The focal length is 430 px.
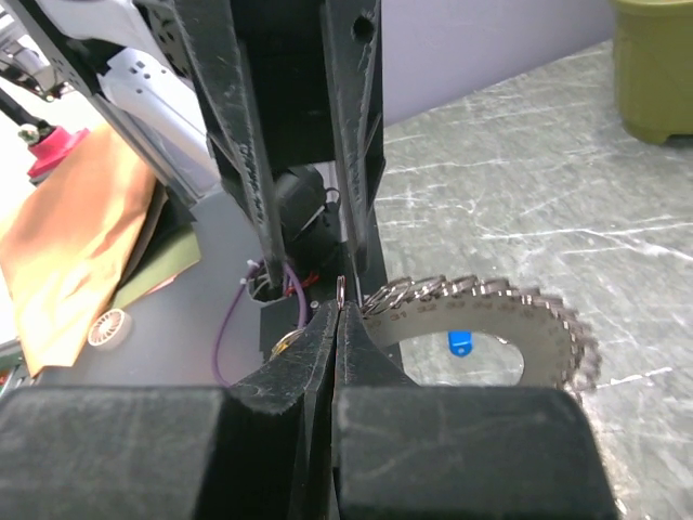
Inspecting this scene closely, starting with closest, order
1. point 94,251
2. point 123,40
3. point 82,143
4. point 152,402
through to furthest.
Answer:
point 152,402 < point 123,40 < point 94,251 < point 82,143

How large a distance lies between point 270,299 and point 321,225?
0.379 feet

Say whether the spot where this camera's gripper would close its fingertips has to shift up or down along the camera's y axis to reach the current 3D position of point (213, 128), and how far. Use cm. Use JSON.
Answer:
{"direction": "up", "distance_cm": 7.2}

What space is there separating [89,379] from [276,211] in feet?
1.91

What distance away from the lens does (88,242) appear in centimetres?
72.2

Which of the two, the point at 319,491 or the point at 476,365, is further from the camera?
the point at 476,365

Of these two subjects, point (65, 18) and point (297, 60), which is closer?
point (297, 60)

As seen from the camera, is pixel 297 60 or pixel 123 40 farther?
pixel 123 40

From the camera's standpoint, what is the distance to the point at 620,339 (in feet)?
1.19

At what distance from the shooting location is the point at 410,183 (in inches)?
23.63

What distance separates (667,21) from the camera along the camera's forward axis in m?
0.37

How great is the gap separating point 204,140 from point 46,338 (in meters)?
0.41

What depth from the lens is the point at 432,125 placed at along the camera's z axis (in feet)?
2.21

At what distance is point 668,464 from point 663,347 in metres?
0.09

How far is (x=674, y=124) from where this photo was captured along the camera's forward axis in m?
0.45

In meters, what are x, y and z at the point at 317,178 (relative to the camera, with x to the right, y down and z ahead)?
(-0.040, -0.088, 0.471)

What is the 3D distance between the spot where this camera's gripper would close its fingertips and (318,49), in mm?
103

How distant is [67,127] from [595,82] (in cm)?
130.7

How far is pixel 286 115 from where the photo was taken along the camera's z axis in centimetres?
18.4

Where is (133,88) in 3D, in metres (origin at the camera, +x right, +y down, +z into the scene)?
(-0.226, -0.174, 0.432)

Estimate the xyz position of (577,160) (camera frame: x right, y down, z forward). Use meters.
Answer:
(0.270, -0.117, 0.511)

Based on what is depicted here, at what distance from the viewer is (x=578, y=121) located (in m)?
0.55

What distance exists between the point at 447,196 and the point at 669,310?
274 mm

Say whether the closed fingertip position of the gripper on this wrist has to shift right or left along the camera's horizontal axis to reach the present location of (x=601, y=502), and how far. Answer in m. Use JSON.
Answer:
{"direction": "right", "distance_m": 0.022}

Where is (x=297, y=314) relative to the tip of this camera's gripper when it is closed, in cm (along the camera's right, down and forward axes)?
(-6.3, 5.0, 36.2)

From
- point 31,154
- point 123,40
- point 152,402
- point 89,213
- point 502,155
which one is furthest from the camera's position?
point 31,154

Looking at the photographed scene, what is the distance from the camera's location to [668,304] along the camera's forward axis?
366 mm
